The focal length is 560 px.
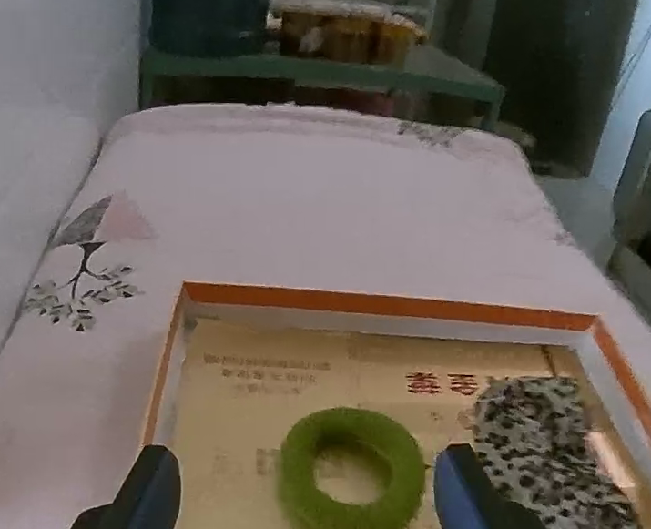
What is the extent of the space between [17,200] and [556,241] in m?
0.518

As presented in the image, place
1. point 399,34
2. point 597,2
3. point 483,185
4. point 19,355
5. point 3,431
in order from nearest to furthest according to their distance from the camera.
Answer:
1. point 3,431
2. point 19,355
3. point 483,185
4. point 399,34
5. point 597,2

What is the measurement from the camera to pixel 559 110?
7.543 ft

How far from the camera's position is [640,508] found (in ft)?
0.884

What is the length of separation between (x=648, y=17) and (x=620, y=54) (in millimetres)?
241

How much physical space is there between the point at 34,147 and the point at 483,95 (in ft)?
3.422

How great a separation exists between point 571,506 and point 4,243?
1.296 feet

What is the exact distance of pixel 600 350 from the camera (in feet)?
1.208

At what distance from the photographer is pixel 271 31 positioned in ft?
3.971

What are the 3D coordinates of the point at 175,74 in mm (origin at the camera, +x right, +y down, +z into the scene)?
(-311, -404, 1098)

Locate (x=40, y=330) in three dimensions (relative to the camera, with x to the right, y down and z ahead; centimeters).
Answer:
(-18.9, 4.2, 33.5)

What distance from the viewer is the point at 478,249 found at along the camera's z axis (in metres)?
0.515

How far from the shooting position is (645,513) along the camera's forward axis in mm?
267

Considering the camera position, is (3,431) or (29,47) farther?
(29,47)

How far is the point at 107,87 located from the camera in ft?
2.413

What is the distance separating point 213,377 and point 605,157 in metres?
2.572

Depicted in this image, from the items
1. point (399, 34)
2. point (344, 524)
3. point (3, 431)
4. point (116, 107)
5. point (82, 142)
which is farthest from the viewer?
point (399, 34)

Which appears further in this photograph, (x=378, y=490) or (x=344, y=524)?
(x=378, y=490)

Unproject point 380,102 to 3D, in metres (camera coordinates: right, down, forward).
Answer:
(0.190, -0.565, 1.883)

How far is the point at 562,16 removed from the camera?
204.5cm

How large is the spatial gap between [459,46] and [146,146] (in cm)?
199.4

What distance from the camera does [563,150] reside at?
2.422 meters

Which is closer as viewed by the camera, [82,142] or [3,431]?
[3,431]
